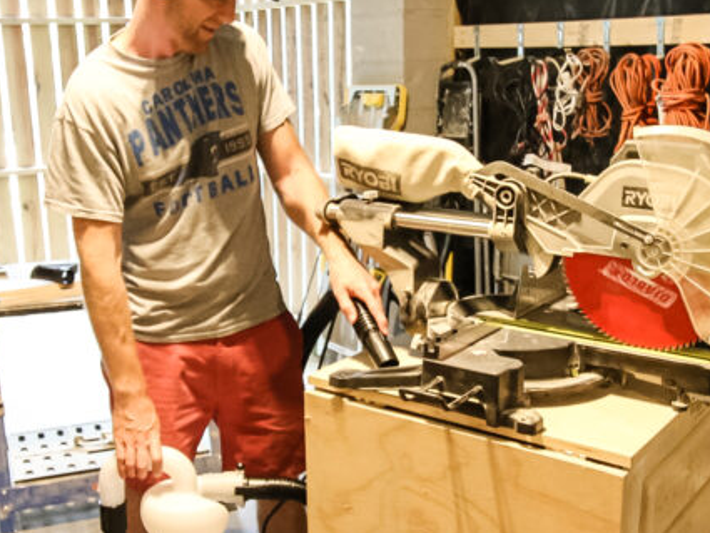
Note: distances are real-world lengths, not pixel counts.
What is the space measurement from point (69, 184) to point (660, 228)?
1102 mm

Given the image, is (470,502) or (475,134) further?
(475,134)

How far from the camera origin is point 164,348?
2.13 metres

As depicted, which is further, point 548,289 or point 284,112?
point 284,112

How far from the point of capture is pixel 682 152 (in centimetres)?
153

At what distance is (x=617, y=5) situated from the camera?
11.3 feet

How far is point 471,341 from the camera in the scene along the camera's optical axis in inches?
68.4

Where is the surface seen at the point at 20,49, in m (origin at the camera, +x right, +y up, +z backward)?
(-2.04, 1.32, -6.05)

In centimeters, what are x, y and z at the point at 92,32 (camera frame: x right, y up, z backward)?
(-165, 146, -625)

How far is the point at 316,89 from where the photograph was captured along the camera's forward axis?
534 cm

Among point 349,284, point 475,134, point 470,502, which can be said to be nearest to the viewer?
point 470,502

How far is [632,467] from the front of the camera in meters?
1.45

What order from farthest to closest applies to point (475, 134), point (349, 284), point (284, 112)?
point (475, 134) > point (284, 112) > point (349, 284)

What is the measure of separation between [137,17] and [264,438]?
37.3 inches

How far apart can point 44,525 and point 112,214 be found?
168 cm

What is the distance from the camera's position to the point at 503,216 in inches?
62.5

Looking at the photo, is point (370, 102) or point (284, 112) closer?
point (284, 112)

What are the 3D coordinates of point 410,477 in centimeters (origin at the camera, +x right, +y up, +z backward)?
(9, -36, -168)

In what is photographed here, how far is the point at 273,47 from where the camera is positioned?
19.2ft

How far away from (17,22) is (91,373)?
91.8 inches

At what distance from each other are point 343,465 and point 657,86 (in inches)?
79.2

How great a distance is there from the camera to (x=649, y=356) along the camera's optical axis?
64.5 inches

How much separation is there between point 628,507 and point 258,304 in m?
1.01
